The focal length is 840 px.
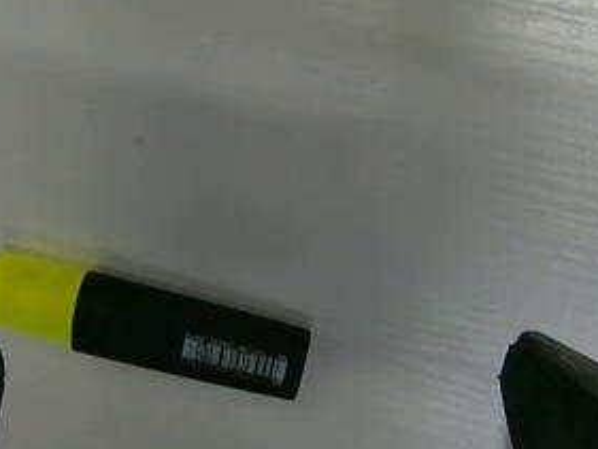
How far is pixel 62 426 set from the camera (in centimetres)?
28.9

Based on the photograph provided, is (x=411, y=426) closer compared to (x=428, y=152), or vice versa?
(x=428, y=152)

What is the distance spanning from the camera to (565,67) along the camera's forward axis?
0.759 feet

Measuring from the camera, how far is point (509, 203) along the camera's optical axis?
0.244 meters

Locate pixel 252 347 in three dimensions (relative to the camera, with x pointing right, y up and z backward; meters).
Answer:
(-0.015, -0.038, -0.257)

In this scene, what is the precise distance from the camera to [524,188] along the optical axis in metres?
0.242

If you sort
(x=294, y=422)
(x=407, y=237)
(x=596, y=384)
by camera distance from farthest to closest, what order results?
(x=294, y=422), (x=407, y=237), (x=596, y=384)

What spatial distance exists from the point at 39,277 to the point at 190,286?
0.048 m

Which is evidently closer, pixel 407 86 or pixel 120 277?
pixel 407 86

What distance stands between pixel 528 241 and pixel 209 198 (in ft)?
0.315

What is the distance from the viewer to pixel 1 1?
25.2cm

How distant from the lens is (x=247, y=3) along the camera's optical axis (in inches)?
9.46

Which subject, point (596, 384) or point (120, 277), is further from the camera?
point (120, 277)

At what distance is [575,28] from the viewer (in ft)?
0.749

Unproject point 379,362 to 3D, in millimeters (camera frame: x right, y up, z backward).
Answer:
(25, -43, -264)

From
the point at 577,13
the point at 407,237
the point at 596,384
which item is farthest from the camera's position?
the point at 407,237

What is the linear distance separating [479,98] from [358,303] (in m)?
0.071

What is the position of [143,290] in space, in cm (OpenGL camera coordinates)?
(-4.9, -2.1, -26.2)

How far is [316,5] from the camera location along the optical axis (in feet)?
0.779

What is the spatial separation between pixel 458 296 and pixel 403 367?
0.029m

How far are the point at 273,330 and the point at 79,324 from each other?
0.199ft

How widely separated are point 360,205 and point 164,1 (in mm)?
83

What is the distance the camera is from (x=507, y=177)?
0.242m
